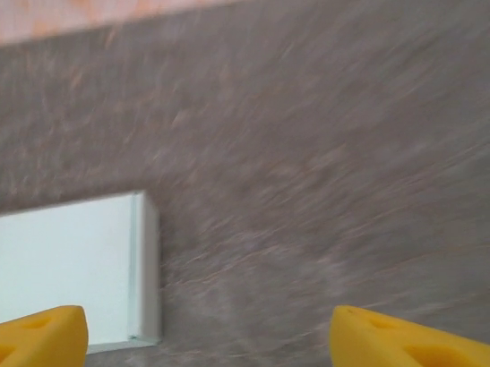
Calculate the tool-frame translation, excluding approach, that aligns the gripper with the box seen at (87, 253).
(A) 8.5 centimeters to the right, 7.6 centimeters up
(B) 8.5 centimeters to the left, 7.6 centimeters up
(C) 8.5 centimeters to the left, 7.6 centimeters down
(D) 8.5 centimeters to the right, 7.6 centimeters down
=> C
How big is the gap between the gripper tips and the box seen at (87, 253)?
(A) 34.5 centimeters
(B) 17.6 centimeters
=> B
